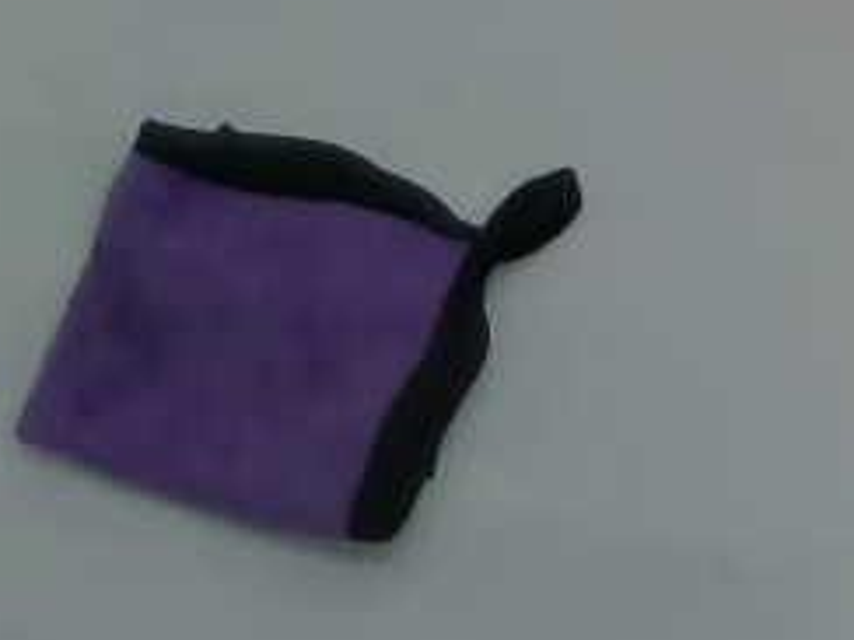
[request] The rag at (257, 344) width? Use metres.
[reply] approx. 0.12 metres
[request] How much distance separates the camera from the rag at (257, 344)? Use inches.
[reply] approx. 23 inches
